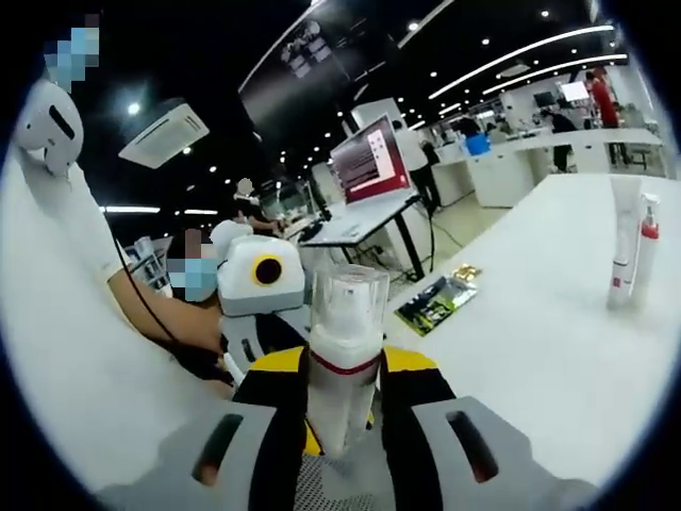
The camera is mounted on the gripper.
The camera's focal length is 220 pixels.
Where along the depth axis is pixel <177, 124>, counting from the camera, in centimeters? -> About 159.4 cm.
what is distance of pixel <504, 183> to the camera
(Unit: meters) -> Roughly 2.194 m.
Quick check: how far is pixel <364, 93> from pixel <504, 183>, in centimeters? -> Best guess: 342.8 cm.
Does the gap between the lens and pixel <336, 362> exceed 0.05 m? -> yes
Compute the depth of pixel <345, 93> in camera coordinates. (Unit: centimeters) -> Roughly 52.6 cm from the viewpoint.
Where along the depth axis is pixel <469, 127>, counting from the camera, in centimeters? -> The camera is 375.1 cm from pixel <469, 127>.
